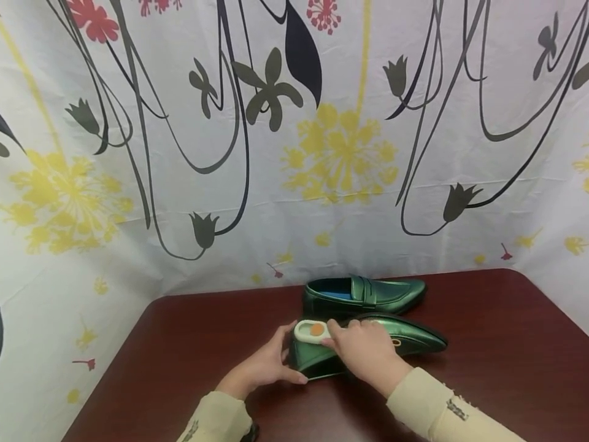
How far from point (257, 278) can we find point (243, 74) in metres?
0.527

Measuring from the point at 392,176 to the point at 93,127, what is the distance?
60.3 cm

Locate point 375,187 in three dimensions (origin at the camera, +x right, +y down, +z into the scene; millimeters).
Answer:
(179, -83, 639)

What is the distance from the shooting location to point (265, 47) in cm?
50.3

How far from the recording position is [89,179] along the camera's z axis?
1.992ft

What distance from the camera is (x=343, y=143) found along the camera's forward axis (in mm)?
585

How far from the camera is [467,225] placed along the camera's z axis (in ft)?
2.303

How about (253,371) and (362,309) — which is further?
(362,309)

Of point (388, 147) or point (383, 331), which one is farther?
point (388, 147)

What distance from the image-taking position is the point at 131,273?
2.381 feet

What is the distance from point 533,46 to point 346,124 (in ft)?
1.105

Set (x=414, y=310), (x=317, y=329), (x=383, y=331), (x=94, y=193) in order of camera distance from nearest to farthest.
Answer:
1. (x=383, y=331)
2. (x=317, y=329)
3. (x=94, y=193)
4. (x=414, y=310)

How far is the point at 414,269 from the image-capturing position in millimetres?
767

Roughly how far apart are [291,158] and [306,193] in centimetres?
9.4

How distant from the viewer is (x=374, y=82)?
1.708 feet

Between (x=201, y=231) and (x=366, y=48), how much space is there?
1.742ft

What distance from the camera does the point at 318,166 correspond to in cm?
61.8

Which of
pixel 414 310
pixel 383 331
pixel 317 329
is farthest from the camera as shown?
pixel 414 310

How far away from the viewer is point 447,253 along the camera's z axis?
0.753 m

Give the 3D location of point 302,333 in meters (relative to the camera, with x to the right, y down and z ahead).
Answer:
(0.016, 0.230, 0.540)

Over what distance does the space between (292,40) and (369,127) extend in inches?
8.47

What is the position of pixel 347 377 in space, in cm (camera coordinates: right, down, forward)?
(10.1, 32.6, 55.0)
